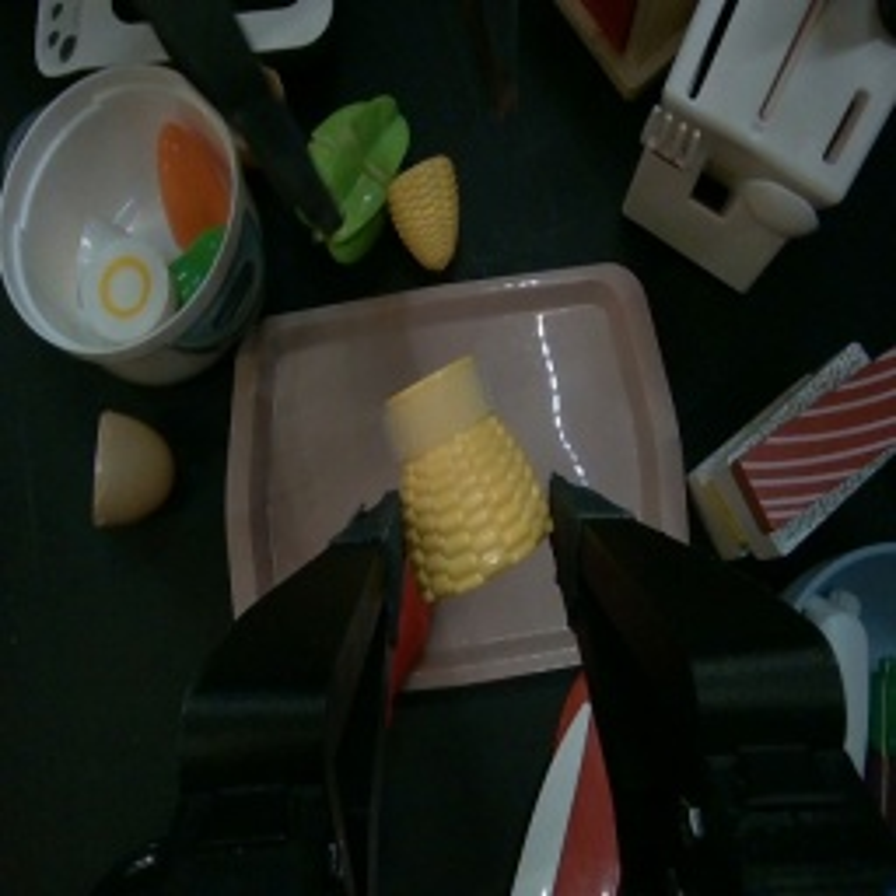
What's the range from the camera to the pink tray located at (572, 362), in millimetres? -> 302 mm.
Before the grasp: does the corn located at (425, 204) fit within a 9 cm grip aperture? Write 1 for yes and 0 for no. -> 1
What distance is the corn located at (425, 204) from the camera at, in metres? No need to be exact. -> 0.29 m.
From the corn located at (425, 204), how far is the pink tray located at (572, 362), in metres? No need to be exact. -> 0.10 m.
